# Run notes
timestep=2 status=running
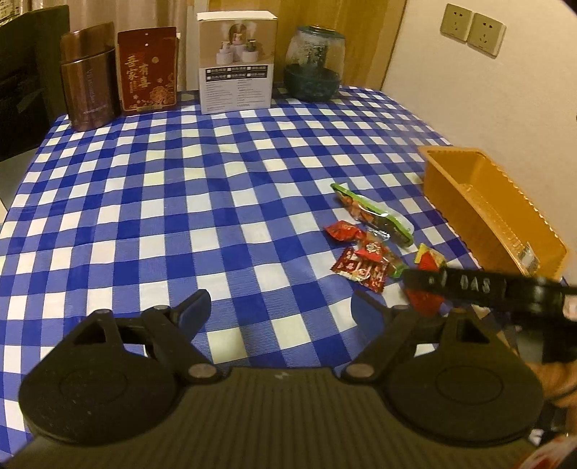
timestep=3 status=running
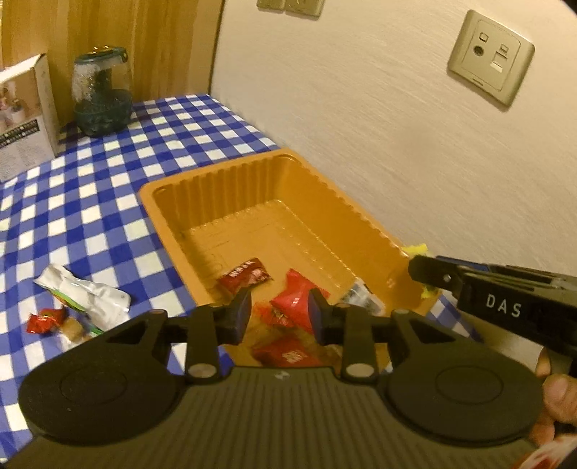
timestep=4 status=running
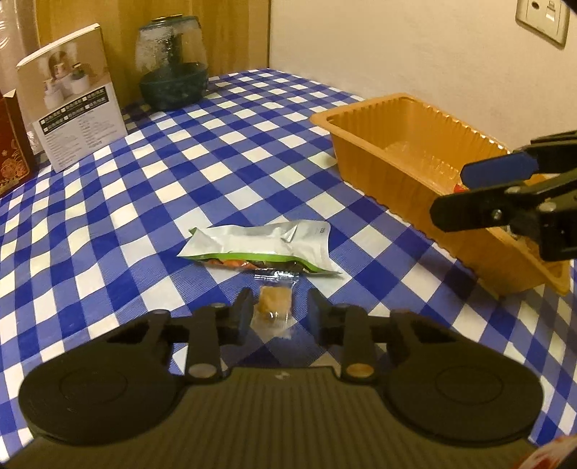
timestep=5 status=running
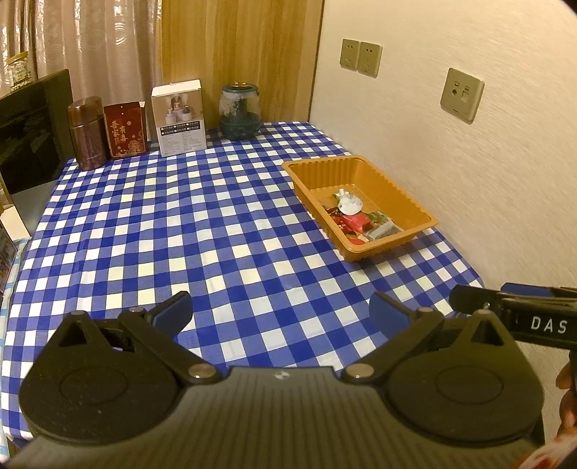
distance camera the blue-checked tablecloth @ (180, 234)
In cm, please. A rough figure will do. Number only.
46
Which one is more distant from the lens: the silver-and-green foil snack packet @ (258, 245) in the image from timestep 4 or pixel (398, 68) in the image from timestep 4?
pixel (398, 68) in the image from timestep 4
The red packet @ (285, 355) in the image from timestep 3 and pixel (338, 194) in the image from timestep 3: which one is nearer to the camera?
red packet @ (285, 355) in the image from timestep 3
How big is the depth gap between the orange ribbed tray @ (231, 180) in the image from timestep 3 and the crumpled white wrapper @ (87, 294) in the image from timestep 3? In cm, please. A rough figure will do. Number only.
11
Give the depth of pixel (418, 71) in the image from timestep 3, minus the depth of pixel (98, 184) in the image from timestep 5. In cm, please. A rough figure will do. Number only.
-31
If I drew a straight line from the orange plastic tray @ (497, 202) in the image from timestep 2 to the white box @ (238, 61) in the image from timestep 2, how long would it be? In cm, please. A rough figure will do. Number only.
52
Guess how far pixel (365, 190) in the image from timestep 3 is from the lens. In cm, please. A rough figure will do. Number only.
37
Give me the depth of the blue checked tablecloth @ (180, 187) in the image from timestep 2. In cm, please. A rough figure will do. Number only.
31
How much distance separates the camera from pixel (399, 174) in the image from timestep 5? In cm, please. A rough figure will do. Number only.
60
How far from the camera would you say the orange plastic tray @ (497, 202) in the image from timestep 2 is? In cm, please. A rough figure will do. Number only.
36
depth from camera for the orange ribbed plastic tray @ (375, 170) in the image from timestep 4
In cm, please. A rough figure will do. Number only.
22
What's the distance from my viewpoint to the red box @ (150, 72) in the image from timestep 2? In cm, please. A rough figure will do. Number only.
37
